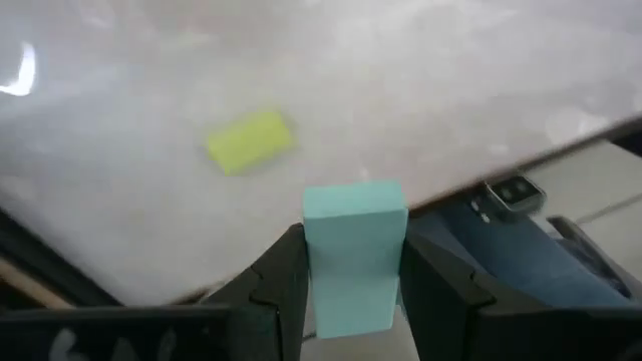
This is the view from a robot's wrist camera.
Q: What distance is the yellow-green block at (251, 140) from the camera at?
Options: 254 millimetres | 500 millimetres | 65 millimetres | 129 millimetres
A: 254 millimetres
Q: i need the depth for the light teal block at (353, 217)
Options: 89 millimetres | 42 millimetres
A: 89 millimetres
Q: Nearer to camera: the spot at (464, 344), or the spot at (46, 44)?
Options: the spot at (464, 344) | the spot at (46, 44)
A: the spot at (464, 344)
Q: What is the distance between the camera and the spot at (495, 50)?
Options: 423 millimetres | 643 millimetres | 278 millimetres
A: 278 millimetres
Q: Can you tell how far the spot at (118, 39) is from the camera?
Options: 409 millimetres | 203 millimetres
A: 203 millimetres
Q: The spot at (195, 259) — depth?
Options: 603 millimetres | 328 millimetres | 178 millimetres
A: 328 millimetres
